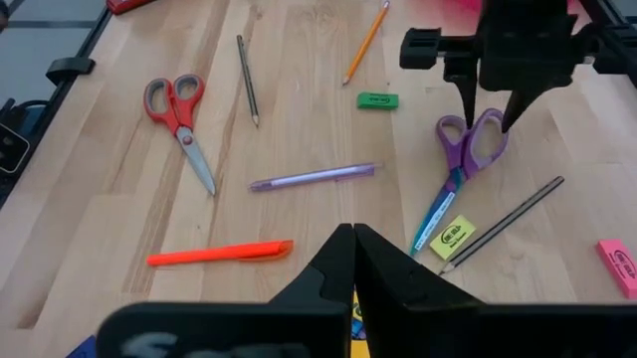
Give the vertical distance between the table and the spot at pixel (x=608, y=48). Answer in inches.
about 4.9 in

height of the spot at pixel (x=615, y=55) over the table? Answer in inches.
about 4.9 in

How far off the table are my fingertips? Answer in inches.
about 7.5 in

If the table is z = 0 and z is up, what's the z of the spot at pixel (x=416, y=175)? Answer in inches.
about 0.0 in

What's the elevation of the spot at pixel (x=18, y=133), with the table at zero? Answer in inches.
about 0.9 in

